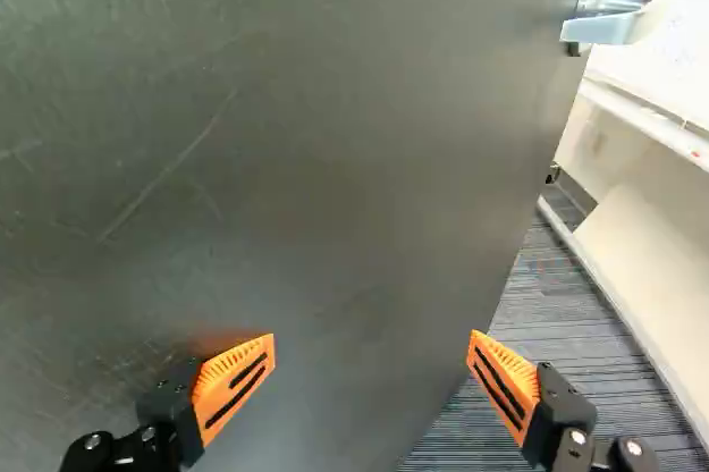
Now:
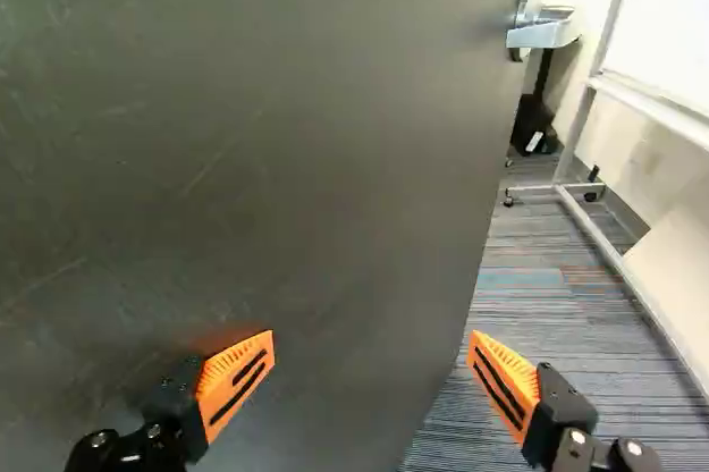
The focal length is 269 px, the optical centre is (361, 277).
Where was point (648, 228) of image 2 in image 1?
[596, 203]
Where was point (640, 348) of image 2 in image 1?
[588, 315]
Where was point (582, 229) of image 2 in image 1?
[538, 210]
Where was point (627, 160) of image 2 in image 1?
[577, 142]
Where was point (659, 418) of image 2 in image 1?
[605, 376]
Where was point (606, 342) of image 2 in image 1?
[558, 311]
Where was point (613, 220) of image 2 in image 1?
[565, 199]
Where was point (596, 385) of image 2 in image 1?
[548, 350]
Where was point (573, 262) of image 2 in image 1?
[529, 240]
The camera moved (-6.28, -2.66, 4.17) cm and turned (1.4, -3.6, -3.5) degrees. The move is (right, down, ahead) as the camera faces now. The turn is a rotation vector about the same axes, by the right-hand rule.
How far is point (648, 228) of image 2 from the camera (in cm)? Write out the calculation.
In image 1: (596, 203)
Lens distortion: too large to triangulate
Depth by eye ≈ 130.2 cm
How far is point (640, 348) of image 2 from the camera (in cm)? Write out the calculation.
In image 1: (588, 315)
Lens distortion: too large to triangulate
Depth by eye ≈ 98.7 cm
